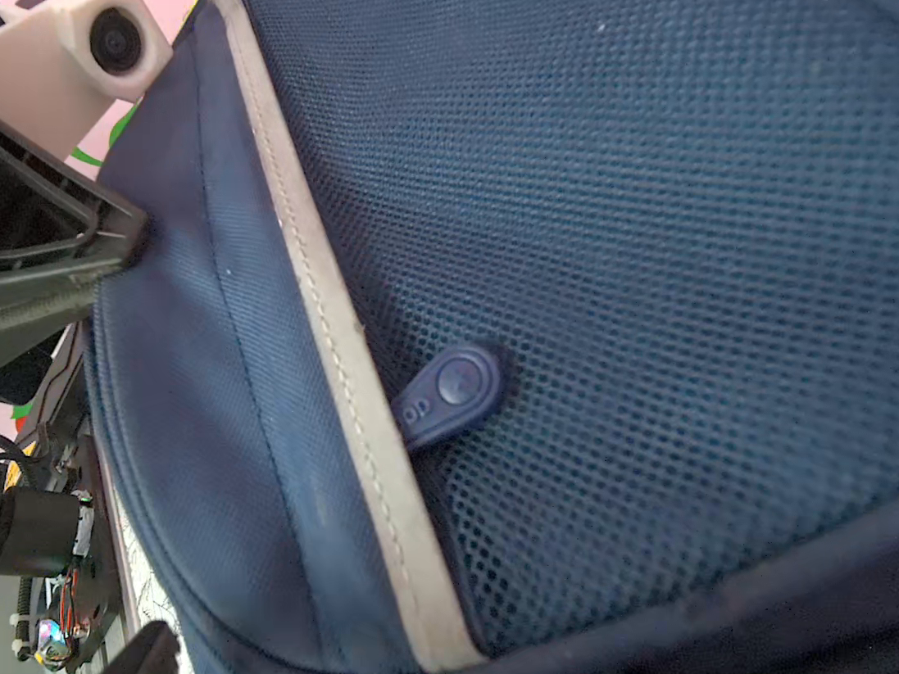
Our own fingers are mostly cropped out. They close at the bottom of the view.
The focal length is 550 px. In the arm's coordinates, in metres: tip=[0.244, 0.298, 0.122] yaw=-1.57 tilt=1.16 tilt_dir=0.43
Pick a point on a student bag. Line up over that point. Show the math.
Student bag: at (698, 243)
Going straight down, the gripper lands at: (363, 654)
Error right in the image ≈ 0.067 m
Error up in the image ≈ 0.045 m
Image right, in the arm's axes = (cos(yaw), sin(yaw)) = (cos(-1.57), sin(-1.57)) = (0.001, -1.000)
Image up, in the arm's axes = (-sin(yaw), cos(yaw)) = (1.000, 0.001)
Move = error right × image right + error up × image up = 0.067 × (0.001, -1.000) + 0.045 × (1.000, 0.001) = (0.045, -0.067) m
Target = tip + move = (0.244, 0.298) + (0.045, -0.067) = (0.289, 0.231) m
Distance to move = √(0.045² + (-0.067)²) = 0.081 m
Lined up to begin with (within 0.02 m)? 0.081 ≥ 0.02, so no
